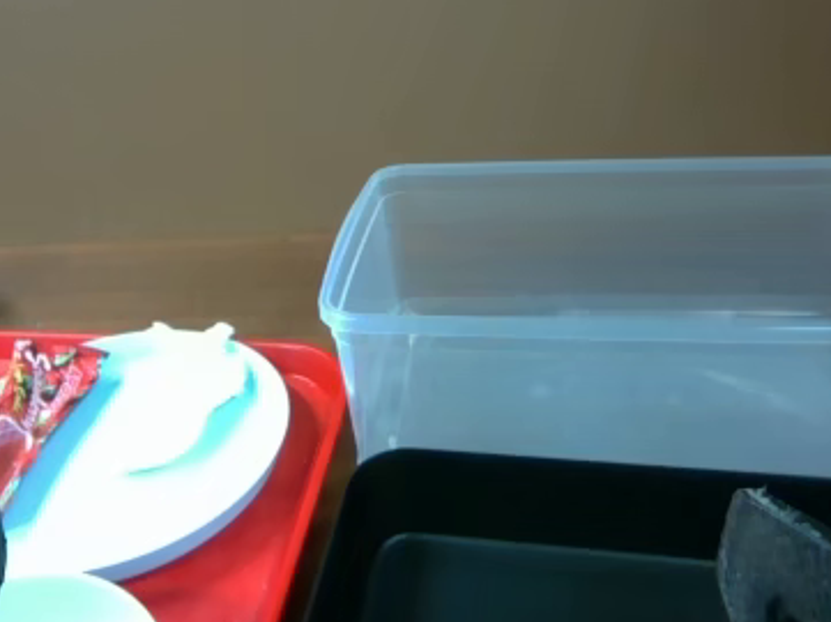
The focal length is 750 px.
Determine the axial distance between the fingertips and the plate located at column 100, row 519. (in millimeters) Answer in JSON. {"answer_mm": 189}
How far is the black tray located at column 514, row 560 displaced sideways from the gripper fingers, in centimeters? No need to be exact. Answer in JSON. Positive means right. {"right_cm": 6}
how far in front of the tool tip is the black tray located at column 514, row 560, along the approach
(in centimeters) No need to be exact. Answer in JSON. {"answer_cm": 16}
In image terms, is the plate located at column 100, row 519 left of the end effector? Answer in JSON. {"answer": true}
